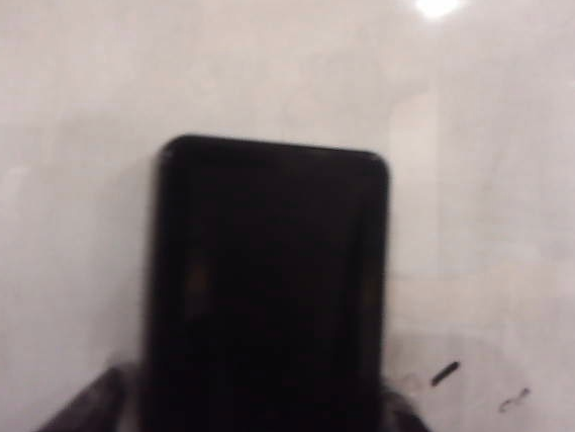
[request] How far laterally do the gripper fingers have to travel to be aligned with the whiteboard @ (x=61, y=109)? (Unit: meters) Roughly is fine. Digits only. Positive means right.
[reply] -0.04
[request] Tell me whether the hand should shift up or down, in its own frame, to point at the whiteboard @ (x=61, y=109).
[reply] up
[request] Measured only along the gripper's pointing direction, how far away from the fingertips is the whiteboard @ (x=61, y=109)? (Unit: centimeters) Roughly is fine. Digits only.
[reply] 3
